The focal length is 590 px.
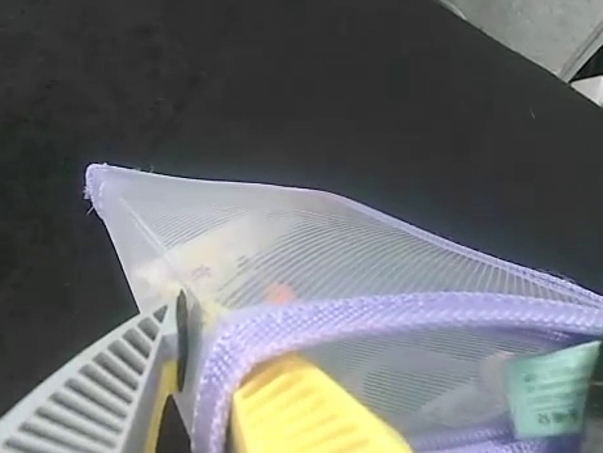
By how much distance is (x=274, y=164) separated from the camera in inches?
12.72

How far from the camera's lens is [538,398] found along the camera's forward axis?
0.459 ft

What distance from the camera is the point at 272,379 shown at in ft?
0.34

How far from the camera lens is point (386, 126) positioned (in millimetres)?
357

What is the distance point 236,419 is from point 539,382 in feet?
0.25

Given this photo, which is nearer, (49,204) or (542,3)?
(49,204)

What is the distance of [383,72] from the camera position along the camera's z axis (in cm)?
36.8

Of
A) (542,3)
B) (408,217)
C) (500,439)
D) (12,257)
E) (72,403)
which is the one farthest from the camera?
(542,3)

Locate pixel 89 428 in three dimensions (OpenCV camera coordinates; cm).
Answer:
(-3.2, 3.1, 8.8)

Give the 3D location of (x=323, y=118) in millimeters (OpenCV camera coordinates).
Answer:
(13, -62, 344)

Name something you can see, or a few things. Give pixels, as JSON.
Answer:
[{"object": "purple-rimmed mesh pouch", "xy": [366, 252]}]

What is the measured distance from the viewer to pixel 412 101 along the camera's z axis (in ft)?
1.21

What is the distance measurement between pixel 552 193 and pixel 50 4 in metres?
0.32

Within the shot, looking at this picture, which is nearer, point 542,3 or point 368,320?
point 368,320

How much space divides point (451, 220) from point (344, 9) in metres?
0.14

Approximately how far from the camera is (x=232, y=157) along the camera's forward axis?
12.41 inches

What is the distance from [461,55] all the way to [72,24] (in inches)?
9.45

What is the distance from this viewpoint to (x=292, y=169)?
0.33 metres
